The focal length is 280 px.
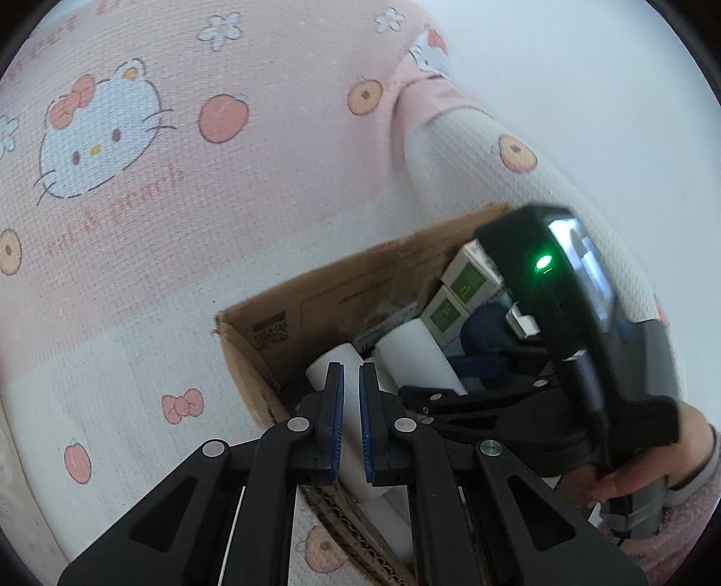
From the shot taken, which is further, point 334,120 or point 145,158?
point 334,120

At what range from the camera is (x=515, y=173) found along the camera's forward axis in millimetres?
252

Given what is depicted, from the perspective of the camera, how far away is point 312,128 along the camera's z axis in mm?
330

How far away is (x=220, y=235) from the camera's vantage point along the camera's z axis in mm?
330

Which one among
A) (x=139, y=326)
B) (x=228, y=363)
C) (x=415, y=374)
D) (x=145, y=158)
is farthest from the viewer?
(x=139, y=326)

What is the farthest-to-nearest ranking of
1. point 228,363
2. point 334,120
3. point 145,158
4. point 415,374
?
point 334,120 > point 145,158 > point 415,374 > point 228,363

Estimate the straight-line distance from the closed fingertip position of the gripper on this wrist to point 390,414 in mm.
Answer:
45

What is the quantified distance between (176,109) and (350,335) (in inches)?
12.83

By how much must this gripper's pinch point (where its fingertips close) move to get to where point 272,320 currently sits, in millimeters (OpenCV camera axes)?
(-45, -24, 16)

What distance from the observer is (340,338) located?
0.217 meters

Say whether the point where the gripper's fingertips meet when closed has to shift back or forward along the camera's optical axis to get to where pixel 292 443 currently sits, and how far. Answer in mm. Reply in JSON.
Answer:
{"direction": "back", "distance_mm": 61}

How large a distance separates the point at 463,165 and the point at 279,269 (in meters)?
0.282

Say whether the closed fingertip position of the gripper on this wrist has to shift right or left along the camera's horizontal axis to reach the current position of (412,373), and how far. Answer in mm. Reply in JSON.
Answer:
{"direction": "right", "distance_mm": 40}

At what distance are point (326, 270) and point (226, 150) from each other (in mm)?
264

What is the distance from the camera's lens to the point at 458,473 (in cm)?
6.2

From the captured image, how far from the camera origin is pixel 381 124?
0.346 meters

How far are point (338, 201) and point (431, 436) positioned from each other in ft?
1.275

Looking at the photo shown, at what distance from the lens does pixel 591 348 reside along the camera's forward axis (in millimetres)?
71

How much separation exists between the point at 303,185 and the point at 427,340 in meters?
0.285

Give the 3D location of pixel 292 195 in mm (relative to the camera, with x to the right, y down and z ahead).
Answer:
(-90, -147, 365)

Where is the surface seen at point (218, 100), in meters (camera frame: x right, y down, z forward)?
(-0.167, -0.242, 0.240)

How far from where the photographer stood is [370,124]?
360mm

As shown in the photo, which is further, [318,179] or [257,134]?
[318,179]

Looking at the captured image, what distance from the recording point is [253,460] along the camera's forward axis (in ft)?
0.200

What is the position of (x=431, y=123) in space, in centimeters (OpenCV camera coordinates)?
(10.0, -23.3, 30.2)

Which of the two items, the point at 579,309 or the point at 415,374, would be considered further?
the point at 415,374
